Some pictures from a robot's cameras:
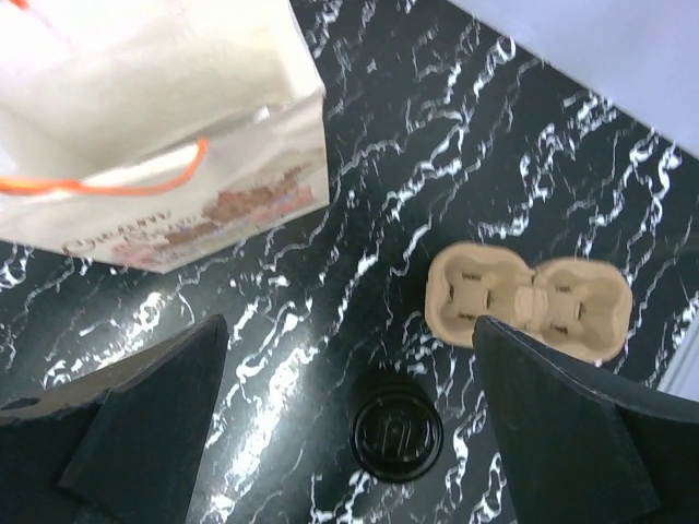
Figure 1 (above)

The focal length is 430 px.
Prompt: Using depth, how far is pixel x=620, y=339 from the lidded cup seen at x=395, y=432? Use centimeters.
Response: 26 cm.

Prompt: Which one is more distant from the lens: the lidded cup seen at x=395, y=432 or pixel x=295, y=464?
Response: Pixel x=295, y=464.

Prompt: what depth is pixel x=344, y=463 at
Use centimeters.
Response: 49 cm.

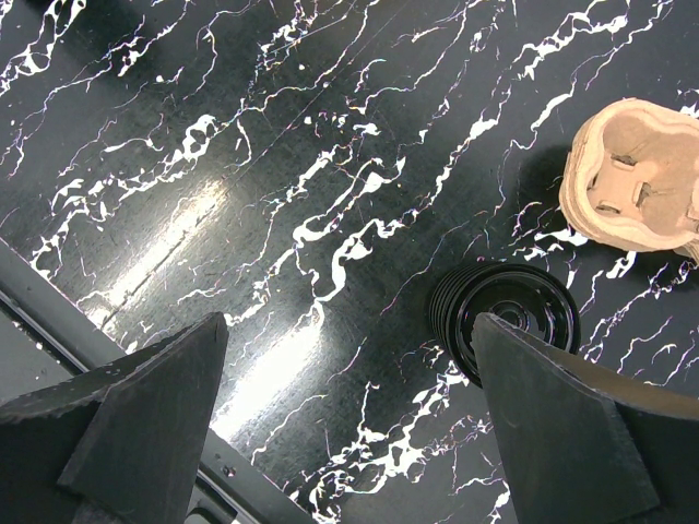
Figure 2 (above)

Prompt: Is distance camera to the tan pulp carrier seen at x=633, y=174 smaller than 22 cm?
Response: No.

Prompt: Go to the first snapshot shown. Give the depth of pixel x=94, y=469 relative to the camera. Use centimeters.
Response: 7 cm.

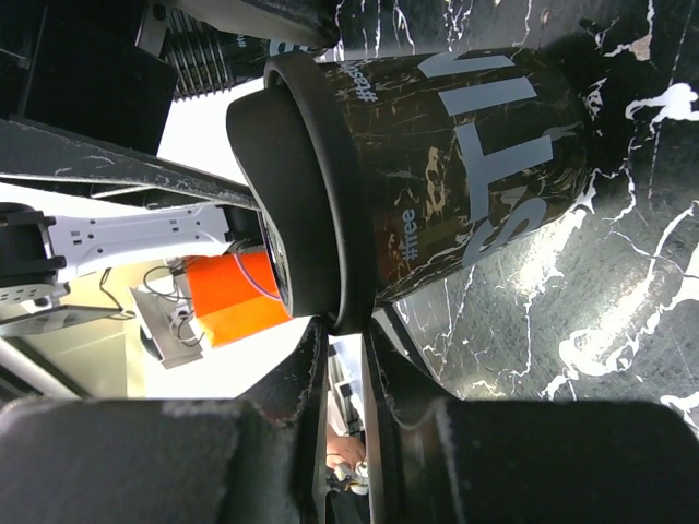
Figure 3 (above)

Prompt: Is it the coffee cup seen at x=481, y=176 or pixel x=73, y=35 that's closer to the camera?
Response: The coffee cup seen at x=481, y=176.

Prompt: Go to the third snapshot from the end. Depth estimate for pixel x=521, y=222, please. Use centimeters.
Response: 52 cm.

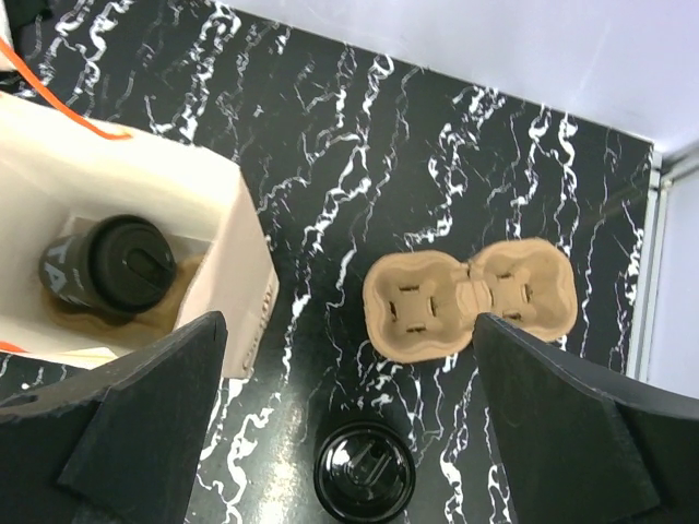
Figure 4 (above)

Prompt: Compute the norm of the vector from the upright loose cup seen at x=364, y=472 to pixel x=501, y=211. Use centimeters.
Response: 34 cm.

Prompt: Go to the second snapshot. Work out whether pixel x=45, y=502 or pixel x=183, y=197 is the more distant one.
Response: Pixel x=183, y=197.

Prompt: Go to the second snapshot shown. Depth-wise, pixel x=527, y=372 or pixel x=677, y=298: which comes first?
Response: Pixel x=527, y=372.

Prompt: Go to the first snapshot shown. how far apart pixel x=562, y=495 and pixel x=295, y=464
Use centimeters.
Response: 45 cm.

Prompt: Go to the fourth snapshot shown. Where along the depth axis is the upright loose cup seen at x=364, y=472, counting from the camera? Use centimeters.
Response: 38 cm.

